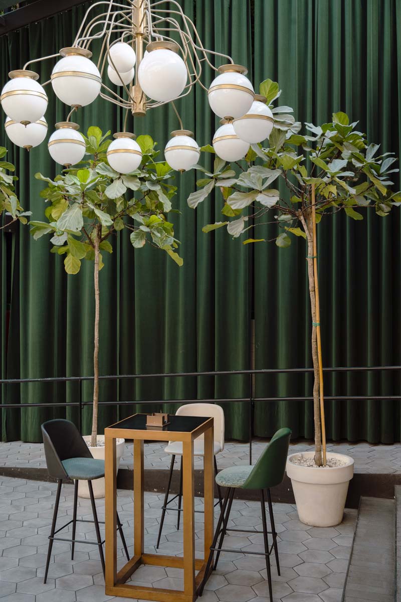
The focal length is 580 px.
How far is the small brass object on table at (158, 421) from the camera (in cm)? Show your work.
Endpoints: (145, 421), (169, 421)
Real span ≈ 11.5 cm
Span in the image = 169 - 145 = 24 px
Distance from the camera = focal length × real span / span in the image = 580 × 11.5 / 24 = 277.9 cm
